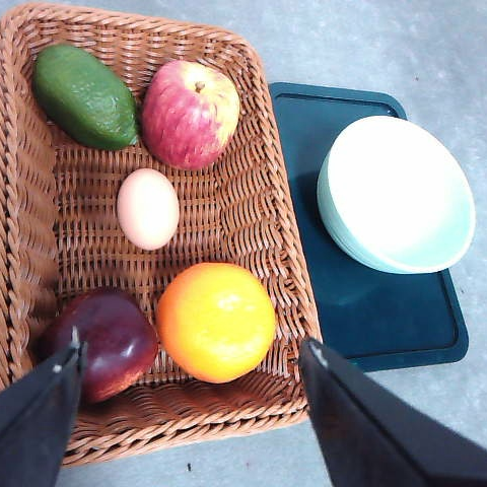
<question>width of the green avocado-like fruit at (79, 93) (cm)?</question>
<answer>About 5.3 centimetres.</answer>
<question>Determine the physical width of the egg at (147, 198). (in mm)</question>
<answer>I'd say 43 millimetres.</answer>
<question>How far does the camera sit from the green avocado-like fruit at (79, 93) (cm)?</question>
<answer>That's 31.2 centimetres.</answer>
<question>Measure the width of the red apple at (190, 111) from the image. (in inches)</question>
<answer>Around 2.6 inches across.</answer>
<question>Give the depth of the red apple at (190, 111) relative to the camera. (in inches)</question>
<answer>It's 12.3 inches away.</answer>
